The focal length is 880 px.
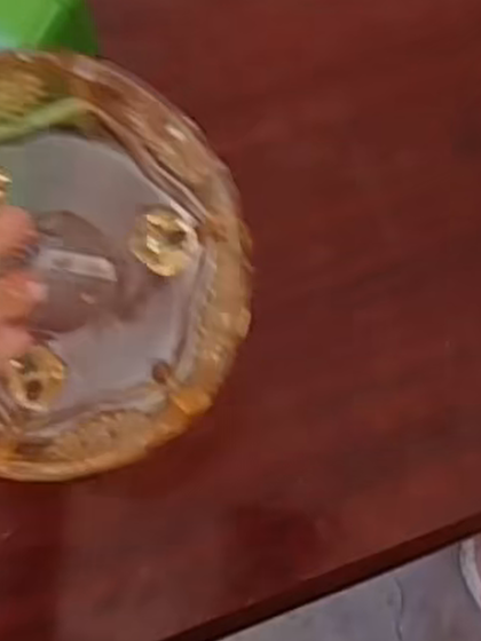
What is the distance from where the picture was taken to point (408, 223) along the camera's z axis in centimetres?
45.4

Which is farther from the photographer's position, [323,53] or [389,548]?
[323,53]

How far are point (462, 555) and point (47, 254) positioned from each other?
2.100 feet

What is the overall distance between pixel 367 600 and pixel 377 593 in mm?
12

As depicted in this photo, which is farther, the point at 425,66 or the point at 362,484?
the point at 425,66

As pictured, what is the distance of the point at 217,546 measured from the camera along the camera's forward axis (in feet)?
1.392

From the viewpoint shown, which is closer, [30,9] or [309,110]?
[30,9]

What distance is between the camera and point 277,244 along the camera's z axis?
0.458 meters

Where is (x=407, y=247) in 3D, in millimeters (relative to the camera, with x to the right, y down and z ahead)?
(85, -37, 451)

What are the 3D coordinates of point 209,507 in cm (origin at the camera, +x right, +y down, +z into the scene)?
(-1.5, 9.3, 43.0)

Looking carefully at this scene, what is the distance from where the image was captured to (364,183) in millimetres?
461

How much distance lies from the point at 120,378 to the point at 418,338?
16.8 cm

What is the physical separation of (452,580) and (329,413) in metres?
0.495

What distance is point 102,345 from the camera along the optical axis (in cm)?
34.6

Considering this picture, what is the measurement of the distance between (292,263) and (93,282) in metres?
0.142

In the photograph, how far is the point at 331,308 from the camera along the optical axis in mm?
449

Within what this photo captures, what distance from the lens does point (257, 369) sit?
447 mm

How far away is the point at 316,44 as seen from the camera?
48.1 centimetres

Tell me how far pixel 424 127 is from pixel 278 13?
0.327 ft

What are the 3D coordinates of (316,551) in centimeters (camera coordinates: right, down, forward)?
(3.7, 11.3, 42.3)

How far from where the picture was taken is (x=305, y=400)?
438 millimetres
